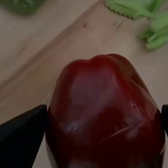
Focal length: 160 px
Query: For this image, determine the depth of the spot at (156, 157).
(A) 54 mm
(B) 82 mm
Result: (B) 82 mm
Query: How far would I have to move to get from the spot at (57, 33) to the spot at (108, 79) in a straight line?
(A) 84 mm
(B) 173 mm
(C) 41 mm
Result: (A) 84 mm
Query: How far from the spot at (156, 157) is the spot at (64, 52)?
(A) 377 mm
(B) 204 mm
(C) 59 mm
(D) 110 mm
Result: (D) 110 mm
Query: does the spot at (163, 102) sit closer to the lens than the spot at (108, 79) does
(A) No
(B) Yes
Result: (A) No
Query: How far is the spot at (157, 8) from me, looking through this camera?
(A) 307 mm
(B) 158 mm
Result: (B) 158 mm
